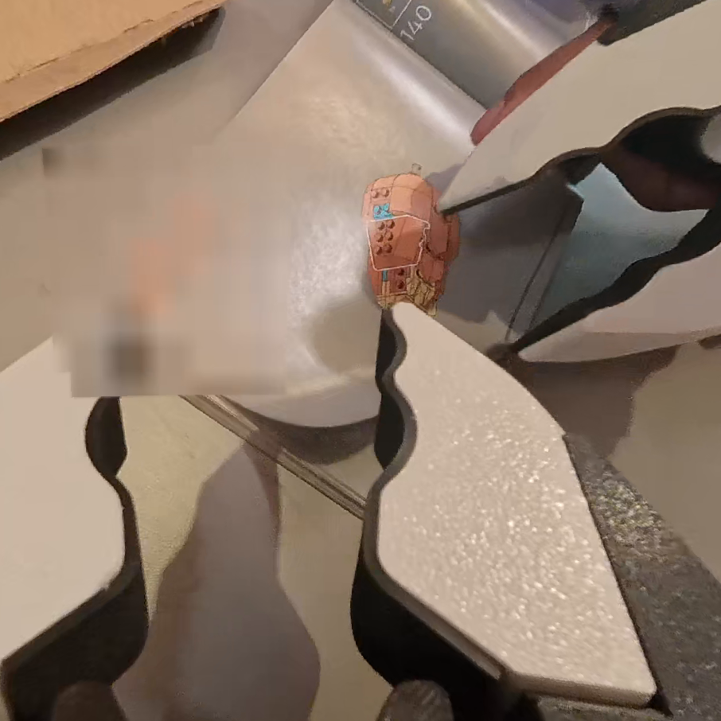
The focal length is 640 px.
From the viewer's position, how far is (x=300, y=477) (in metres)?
0.175

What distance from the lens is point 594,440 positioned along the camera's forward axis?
245 mm

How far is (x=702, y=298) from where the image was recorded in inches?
7.54

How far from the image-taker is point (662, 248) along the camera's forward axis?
0.325 meters

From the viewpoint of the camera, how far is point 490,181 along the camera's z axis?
18.6cm

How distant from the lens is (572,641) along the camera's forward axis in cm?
6.9

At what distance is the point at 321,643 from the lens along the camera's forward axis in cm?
15.9

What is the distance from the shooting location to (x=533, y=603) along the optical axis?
7.3cm

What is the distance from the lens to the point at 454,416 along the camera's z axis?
0.099m
